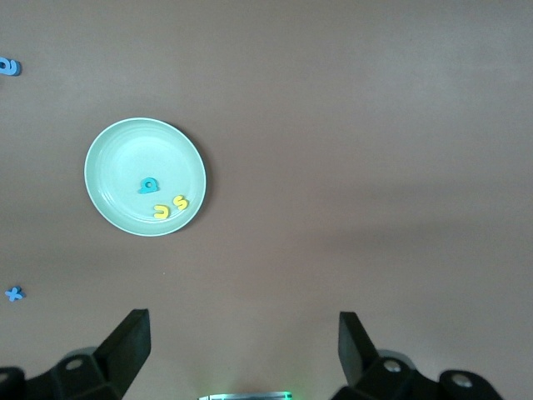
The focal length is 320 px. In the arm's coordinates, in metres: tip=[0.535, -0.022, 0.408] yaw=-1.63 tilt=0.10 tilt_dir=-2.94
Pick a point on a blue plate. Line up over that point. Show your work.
Blue plate: pixel (143, 166)
Going straight down, the gripper lands at: (253, 185)
Error right in the image ≈ -0.187 m
Error up in the image ≈ 0.037 m
Image right, in the arm's axes = (cos(yaw), sin(yaw)) = (cos(-1.63), sin(-1.63)) = (-0.059, -0.998)
Image up, in the arm's axes = (-sin(yaw), cos(yaw)) = (0.998, -0.059)
Move = error right × image right + error up × image up = -0.187 × (-0.059, -0.998) + 0.037 × (0.998, -0.059) = (0.048, 0.184) m
Target = tip + move = (0.535, -0.022) + (0.048, 0.184) = (0.583, 0.162) m
Distance to move = √(0.048² + 0.184²) = 0.190 m
Lined up already (within 0.02 m)? 0.190 ≥ 0.02, so no
